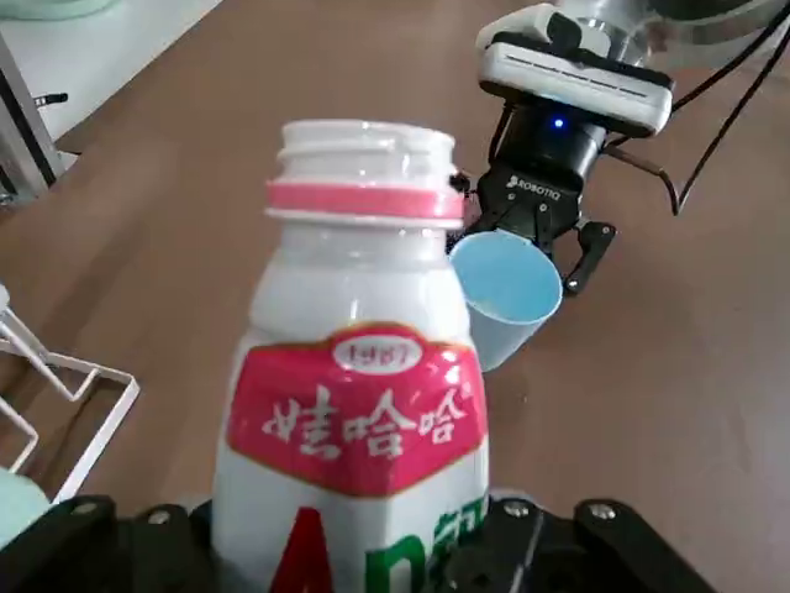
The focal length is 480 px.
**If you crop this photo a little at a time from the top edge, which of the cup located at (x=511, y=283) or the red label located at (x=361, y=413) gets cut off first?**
the cup

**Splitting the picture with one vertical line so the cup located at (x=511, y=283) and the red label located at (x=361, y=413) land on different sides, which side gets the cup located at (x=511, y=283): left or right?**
right

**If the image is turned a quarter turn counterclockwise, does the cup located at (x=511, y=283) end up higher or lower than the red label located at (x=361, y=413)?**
higher

